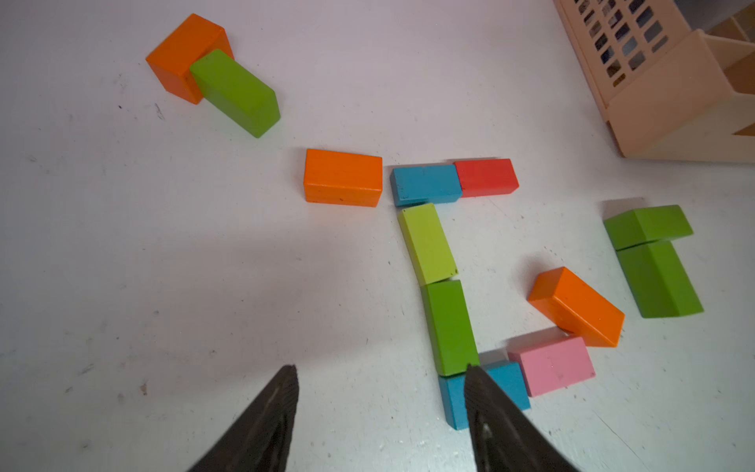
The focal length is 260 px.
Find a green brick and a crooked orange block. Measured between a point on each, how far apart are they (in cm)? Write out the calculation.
Green brick: at (234, 91), depth ≈ 20.8 cm
Crooked orange block: at (342, 177), depth ≈ 20.0 cm
Offset across the image ≈ 10.8 cm
Depth offset = 20.8 − 20.0 = 0.8 cm
Total distance = √(offset across the image² + depth offset²) = √(10.8² + 0.8²) = 10.8 cm
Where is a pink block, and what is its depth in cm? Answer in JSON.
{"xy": [557, 364], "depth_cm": 19.9}
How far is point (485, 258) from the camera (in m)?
0.234
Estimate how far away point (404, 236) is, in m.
0.223
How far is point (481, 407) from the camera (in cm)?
8.0
